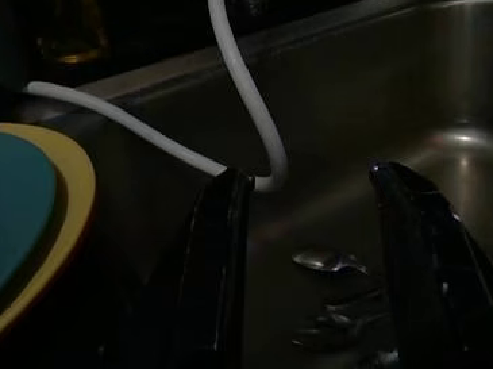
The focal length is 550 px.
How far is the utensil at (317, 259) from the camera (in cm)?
54.2
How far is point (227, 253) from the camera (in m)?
0.08
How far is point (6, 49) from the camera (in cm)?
40.6
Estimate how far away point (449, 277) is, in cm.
7.5
